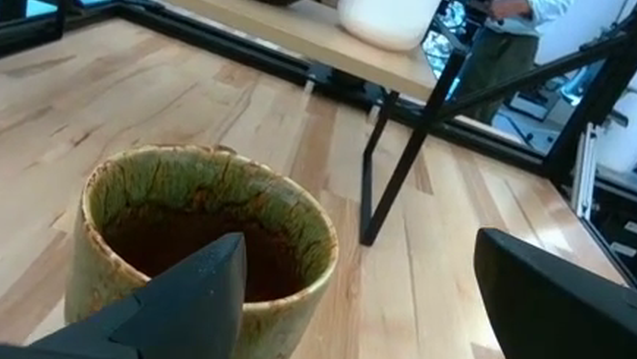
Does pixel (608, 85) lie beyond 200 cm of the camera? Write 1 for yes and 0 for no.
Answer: 0
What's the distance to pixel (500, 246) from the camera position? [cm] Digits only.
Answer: 9.4
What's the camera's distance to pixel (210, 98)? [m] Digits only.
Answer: 0.562
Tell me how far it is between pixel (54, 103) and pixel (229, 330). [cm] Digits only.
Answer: 42.0
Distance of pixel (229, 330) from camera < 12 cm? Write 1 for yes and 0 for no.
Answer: 1
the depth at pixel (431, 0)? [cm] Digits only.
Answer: 39.4
